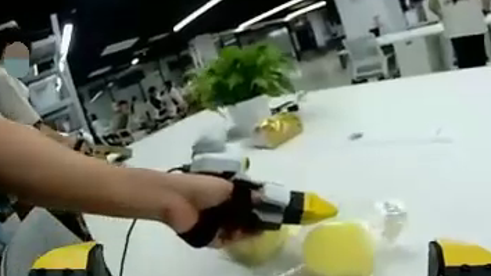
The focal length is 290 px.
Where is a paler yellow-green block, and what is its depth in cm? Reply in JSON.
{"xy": [254, 248], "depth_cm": 36.8}
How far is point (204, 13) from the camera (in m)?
5.394
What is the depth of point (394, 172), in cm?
47.0
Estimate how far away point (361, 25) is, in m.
5.230
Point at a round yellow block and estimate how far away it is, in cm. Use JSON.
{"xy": [341, 254], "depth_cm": 28.0}
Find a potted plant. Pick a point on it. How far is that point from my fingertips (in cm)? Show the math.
Where the fingertips would meet: at (288, 238), depth: about 12.8 cm
Potted plant: at (240, 79), depth: about 94.5 cm
Ahead = object depth - fingertip depth = 94.5 - 12.8 = 81.7 cm
Right of the fingertips: about -8.7 cm
Down from the fingertips: about -18.3 cm
Distance = sqrt(ahead^2 + right^2 + down^2) = sqrt(81.7^2 + (-8.7)^2 + (-18.3)^2) = 84.2 cm
